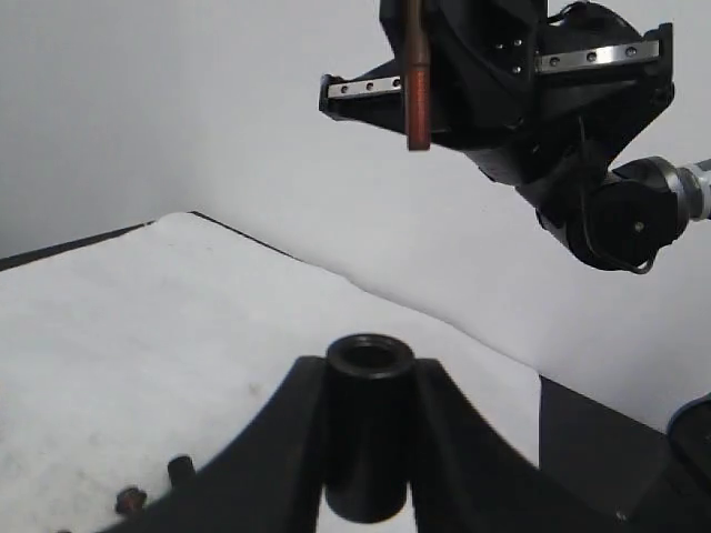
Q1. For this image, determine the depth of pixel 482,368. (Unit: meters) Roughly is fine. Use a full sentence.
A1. Pixel 482,368 appears at a camera distance of 0.72 meters.

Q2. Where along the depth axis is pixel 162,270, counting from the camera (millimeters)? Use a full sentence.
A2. Pixel 162,270 lies at roughly 692 millimeters from the camera.

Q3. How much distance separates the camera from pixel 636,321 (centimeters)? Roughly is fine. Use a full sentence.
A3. The z-distance from the camera to pixel 636,321 is 70 centimeters.

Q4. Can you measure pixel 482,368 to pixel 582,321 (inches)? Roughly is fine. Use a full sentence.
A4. Measured point to point, pixel 482,368 and pixel 582,321 are 6 inches apart.

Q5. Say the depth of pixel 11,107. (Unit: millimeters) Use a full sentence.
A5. Pixel 11,107 sits 992 millimeters from the camera.

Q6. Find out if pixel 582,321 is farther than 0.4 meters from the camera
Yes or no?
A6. yes

